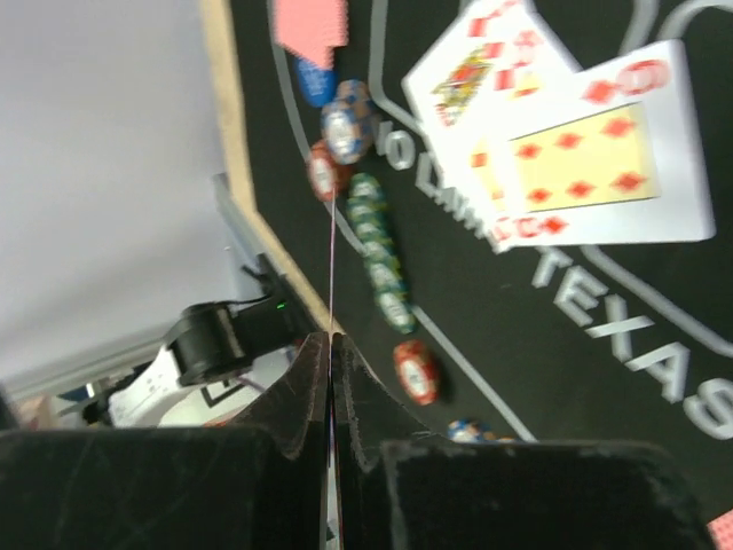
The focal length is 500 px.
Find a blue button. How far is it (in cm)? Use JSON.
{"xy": [317, 80], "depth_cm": 34.9}
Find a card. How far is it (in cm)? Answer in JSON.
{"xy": [594, 149], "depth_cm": 17.9}
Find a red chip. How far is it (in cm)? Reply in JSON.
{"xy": [416, 367], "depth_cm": 33.7}
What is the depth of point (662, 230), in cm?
16.7
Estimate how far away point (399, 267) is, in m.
0.34
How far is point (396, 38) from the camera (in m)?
0.26
